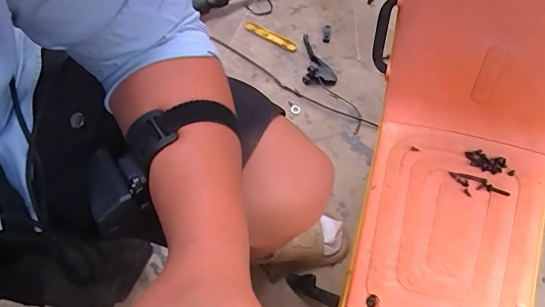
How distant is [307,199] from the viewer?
387 millimetres

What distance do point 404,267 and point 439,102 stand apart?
0.276m

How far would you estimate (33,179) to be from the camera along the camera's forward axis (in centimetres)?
40.6

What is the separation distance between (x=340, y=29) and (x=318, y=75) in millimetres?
146

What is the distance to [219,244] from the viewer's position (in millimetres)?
249

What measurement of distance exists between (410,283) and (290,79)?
22.39 inches

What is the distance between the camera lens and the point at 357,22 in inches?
41.71

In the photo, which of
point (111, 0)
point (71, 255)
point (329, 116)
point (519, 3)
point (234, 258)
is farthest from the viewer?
point (329, 116)

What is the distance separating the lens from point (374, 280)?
617 millimetres

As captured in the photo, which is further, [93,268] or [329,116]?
[329,116]

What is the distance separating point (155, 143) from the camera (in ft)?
0.973

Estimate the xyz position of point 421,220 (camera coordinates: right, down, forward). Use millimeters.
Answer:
(227, 103, 649)

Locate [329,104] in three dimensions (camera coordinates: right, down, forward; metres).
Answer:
(0.133, -0.115, 0.995)

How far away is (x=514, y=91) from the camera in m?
0.640

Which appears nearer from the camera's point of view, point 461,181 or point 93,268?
point 93,268

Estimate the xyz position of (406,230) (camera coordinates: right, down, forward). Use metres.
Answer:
(0.204, 0.116, 0.645)

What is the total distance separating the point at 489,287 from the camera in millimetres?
589

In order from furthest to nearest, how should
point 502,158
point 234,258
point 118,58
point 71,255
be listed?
point 502,158
point 71,255
point 118,58
point 234,258

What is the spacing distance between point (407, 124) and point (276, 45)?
0.441 metres

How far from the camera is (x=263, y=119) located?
0.406 meters

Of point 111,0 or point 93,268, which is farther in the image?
point 93,268

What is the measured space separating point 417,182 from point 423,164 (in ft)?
0.111

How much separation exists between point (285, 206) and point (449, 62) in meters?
0.425
